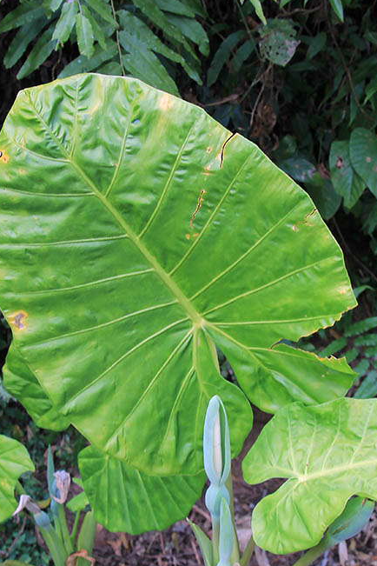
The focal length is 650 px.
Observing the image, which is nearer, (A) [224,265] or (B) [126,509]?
(A) [224,265]

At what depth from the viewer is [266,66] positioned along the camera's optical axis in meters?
2.06

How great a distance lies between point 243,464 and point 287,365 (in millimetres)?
181

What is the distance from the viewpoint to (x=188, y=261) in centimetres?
101

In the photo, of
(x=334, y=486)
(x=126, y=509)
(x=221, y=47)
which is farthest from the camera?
(x=221, y=47)

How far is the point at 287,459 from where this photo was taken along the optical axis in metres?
1.00

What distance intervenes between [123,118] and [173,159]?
9 centimetres

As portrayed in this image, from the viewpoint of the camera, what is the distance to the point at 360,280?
7.77 feet

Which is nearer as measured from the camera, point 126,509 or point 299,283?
point 299,283

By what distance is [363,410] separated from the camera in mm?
981

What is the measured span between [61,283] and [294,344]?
1465mm

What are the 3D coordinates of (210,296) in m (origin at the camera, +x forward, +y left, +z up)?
(1.04, -0.04, -0.02)

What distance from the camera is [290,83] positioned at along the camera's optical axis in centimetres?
220

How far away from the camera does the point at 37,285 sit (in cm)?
93

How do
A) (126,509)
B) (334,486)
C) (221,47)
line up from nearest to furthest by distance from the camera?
(334,486) < (126,509) < (221,47)

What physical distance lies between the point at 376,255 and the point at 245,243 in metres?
1.47

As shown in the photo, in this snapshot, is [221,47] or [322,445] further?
[221,47]

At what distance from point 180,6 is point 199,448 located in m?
1.15

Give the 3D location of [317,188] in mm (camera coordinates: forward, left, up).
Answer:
(2128, -416, 299)

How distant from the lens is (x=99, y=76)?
0.94 metres

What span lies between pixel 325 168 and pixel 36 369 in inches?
59.9

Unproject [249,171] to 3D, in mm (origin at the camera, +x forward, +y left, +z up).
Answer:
(957, -89, 157)

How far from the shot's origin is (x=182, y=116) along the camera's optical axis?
3.11 feet
